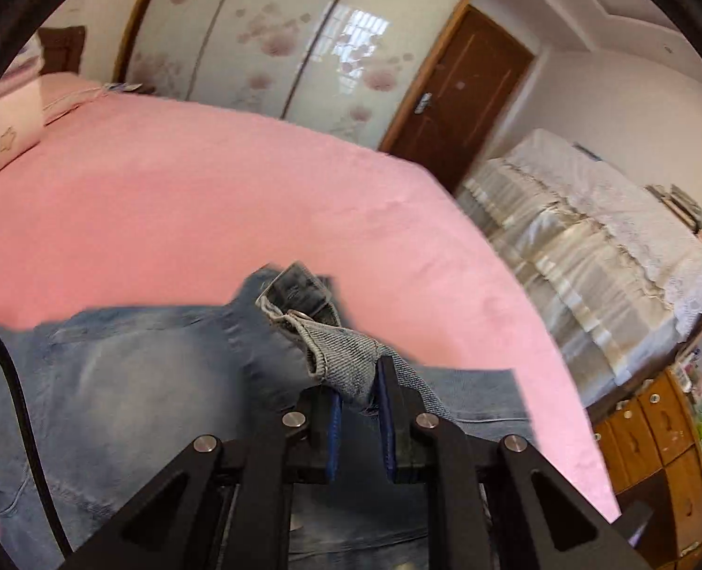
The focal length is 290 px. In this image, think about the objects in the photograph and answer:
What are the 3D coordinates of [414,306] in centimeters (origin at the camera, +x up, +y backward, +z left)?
(-3.6, -47.3, -10.6)

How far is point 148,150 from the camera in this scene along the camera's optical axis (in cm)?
52.7

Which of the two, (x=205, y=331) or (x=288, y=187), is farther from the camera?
(x=288, y=187)

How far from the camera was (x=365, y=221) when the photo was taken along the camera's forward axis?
0.643 m

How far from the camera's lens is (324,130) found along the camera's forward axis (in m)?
1.788

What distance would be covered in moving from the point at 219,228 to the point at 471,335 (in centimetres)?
46.6

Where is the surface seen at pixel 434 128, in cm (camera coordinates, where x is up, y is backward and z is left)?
(150.6, -239.7, -79.4)

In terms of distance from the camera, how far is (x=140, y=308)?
0.257m

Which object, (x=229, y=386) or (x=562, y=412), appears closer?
(x=229, y=386)

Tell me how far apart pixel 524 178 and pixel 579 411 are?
139.1 centimetres

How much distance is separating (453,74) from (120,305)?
9.462 ft

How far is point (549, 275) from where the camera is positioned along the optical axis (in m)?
1.030

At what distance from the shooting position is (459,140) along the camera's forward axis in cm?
248.7

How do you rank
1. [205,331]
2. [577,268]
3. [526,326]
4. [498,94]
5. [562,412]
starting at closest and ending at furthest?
[205,331] < [562,412] < [526,326] < [577,268] < [498,94]

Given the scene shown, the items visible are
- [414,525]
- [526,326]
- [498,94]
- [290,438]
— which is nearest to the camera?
[290,438]

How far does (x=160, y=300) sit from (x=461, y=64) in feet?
9.491

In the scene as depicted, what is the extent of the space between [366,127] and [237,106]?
91.0 centimetres

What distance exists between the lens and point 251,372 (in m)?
0.271

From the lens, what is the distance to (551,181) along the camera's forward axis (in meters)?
1.239

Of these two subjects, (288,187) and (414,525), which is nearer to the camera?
(414,525)

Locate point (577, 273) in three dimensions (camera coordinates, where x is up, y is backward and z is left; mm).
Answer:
(53, -934, -944)

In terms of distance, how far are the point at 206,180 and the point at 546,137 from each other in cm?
198.3

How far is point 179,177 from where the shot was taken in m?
0.488
